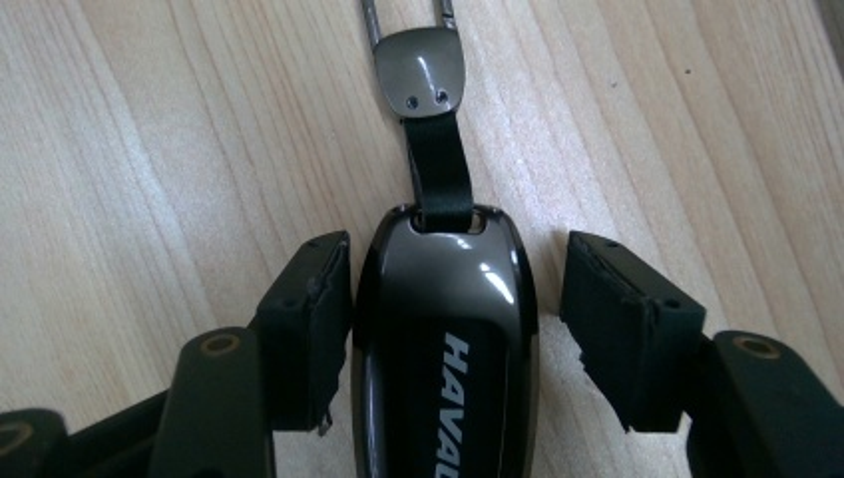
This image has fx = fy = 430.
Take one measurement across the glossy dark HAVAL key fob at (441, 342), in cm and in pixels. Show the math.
Physical size ≈ 3.5 cm
Opposite edges: (355, 342), (536, 342)
Apparent size = 536 − 355 = 181 px
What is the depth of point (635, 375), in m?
0.07
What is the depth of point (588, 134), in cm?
10.8
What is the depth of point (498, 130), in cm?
10.8
